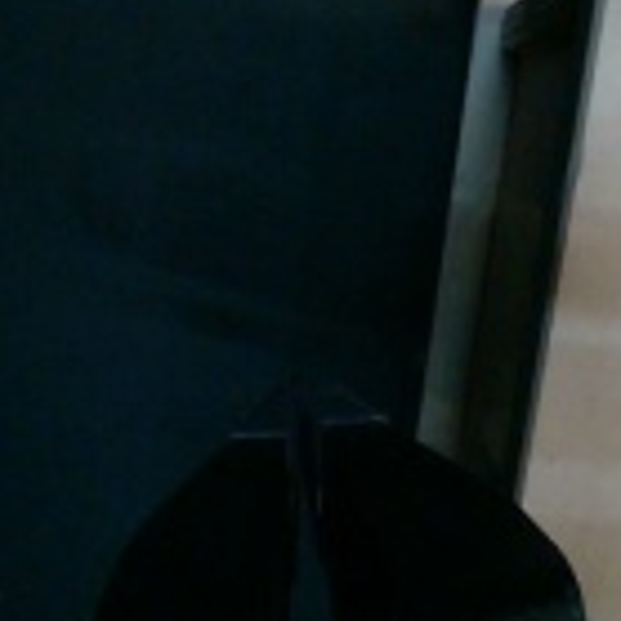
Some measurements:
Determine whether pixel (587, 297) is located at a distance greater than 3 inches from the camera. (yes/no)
yes
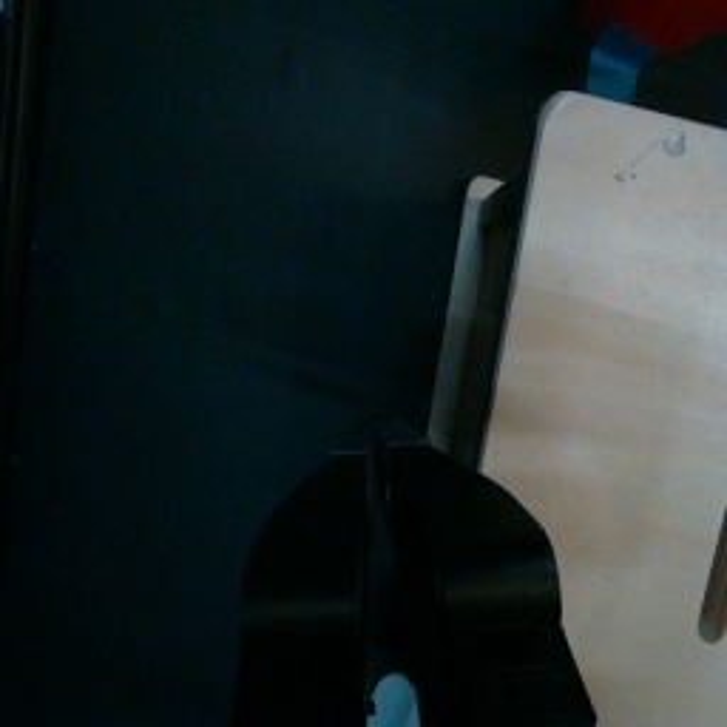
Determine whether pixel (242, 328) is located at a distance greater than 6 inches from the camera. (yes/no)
yes
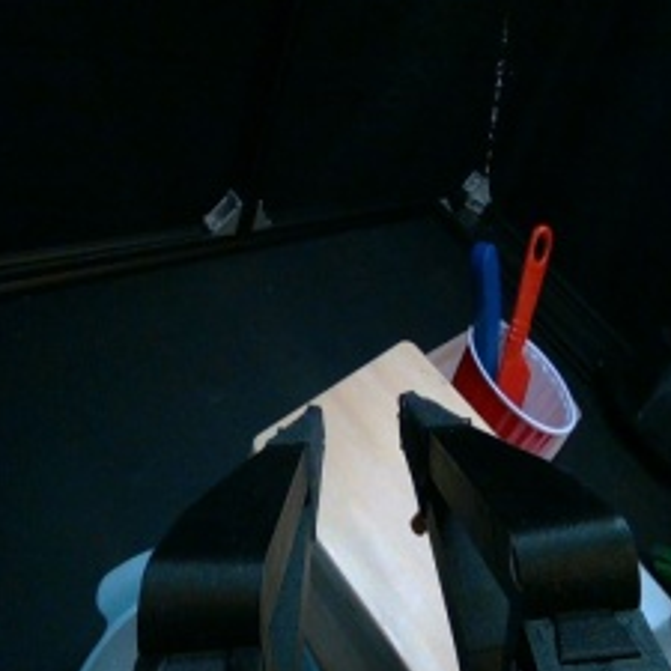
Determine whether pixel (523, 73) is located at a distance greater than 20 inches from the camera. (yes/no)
yes
